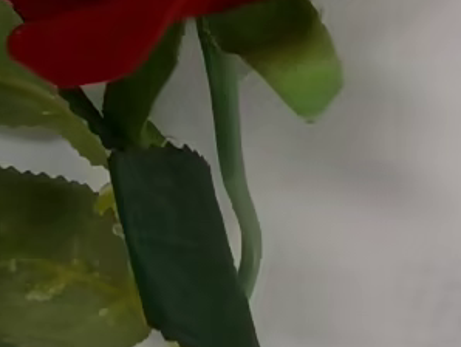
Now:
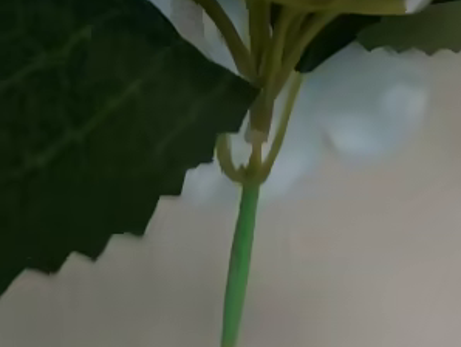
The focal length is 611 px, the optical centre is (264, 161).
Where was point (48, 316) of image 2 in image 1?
out of view
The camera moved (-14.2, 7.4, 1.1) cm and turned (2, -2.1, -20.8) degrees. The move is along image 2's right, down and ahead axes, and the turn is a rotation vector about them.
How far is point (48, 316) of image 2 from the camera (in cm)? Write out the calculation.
In image 1: out of view, so can't triangulate
Depth ≈ 17.6 cm
